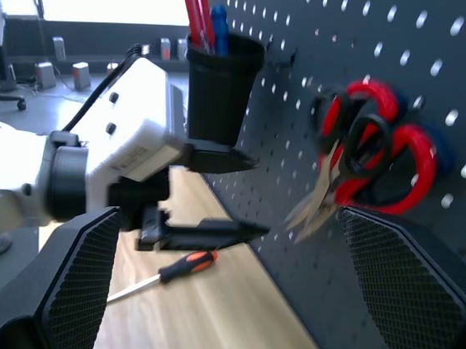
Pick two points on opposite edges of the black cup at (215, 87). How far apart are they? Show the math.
Real size ≈ 6.0 cm
Edges: (189, 85), (250, 92)
Size in pixels = √((250 - 189)² + (92 - 85)²) = 61 px
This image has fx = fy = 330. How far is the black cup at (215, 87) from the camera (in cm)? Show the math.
Depth = focal length × real size / size in pixels = 330 × 6.0 / 61 = 32.5 cm
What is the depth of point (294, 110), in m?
0.327
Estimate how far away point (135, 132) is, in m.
0.145
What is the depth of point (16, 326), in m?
0.056
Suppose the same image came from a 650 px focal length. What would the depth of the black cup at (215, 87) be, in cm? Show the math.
Depth = focal length × real size / size in pixels = 650 × 6.0 / 61 = 63.9 cm
